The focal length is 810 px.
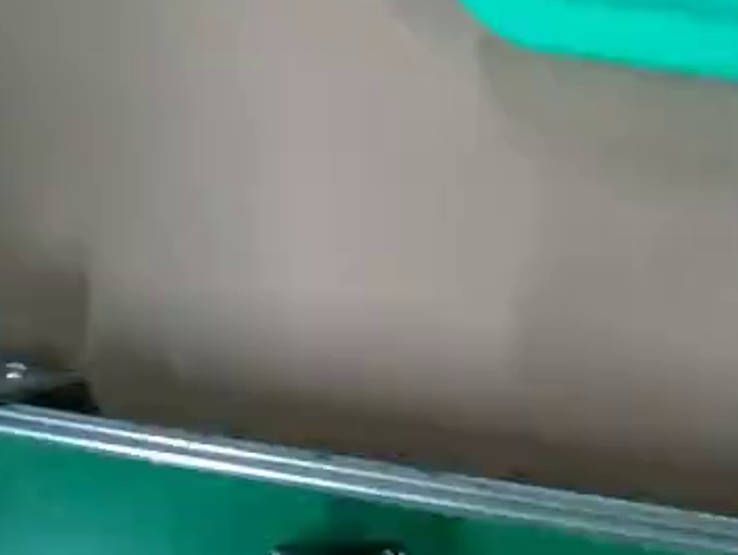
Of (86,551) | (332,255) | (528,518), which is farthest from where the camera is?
(332,255)

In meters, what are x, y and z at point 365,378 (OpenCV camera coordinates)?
(-0.001, 0.033, 0.264)

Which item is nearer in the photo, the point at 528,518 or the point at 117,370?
the point at 528,518

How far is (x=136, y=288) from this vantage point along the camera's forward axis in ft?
0.908

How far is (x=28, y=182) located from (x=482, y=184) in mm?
151

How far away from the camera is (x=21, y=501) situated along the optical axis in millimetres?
213

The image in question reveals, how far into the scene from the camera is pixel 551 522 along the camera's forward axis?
0.188 meters

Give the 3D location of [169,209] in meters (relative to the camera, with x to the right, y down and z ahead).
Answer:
(-0.065, -0.022, 0.274)

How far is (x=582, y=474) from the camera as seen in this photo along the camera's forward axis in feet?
0.832

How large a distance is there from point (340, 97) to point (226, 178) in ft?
0.149

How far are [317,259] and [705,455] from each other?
14.0 centimetres

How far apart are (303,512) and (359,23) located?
151mm

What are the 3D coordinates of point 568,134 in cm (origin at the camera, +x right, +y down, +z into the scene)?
(6.2, -4.4, 25.2)

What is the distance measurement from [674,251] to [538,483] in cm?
8.6

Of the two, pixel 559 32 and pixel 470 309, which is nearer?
pixel 559 32

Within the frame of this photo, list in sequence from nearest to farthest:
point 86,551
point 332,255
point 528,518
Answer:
1. point 528,518
2. point 86,551
3. point 332,255

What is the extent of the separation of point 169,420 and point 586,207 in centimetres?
15.5

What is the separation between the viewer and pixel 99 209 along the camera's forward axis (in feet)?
0.912

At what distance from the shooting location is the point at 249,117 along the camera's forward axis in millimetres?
268

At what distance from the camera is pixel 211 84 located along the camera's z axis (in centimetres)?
27.0

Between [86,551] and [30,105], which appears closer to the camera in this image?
[86,551]

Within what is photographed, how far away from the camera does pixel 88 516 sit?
0.689ft

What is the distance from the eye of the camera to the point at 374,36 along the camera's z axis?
0.261 meters
